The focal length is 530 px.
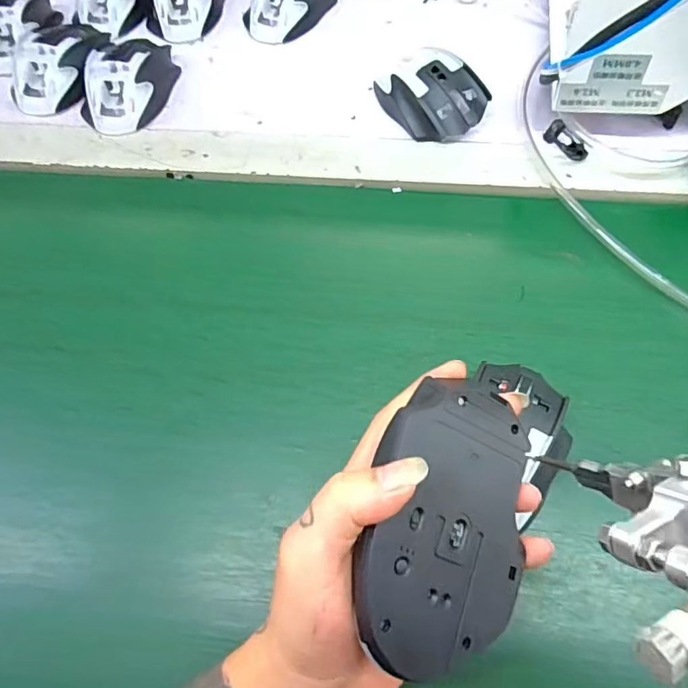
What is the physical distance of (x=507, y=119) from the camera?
17.95 inches

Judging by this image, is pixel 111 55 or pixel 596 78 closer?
pixel 596 78

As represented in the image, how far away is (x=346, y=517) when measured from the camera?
0.194 meters

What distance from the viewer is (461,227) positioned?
417 mm

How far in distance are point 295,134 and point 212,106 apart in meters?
0.087

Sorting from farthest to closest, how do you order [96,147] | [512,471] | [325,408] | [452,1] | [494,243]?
[452,1]
[96,147]
[494,243]
[325,408]
[512,471]

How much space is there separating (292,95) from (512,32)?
0.755 feet

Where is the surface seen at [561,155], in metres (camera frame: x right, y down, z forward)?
(0.187, -0.162, 0.437)

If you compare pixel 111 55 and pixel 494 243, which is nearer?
pixel 494 243

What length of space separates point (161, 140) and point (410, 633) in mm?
438

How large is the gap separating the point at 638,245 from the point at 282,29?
42.7 cm

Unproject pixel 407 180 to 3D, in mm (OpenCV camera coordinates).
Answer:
(54, -137, 435)

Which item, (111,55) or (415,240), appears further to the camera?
(111,55)

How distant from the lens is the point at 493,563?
223 millimetres

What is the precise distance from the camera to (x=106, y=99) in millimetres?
475

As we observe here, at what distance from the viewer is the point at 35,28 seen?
0.514 meters

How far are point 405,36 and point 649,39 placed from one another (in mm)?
245

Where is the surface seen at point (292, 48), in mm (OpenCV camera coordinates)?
(-50, -297, 522)

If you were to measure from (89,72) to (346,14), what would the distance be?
0.261 m

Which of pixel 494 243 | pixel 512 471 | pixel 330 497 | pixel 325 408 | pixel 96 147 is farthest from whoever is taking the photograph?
pixel 96 147

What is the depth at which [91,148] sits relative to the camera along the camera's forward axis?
474 millimetres

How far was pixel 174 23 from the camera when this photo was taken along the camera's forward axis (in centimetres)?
53.0

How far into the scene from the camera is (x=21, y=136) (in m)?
0.486
